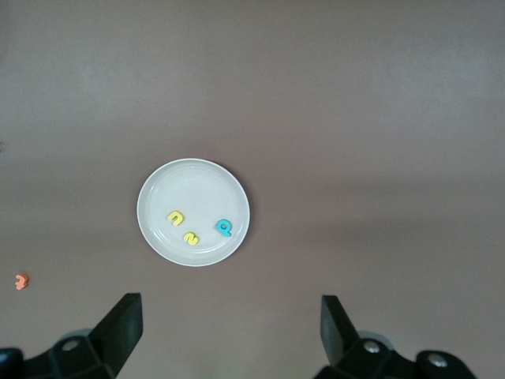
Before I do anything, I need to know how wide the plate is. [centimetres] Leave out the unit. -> 19.9
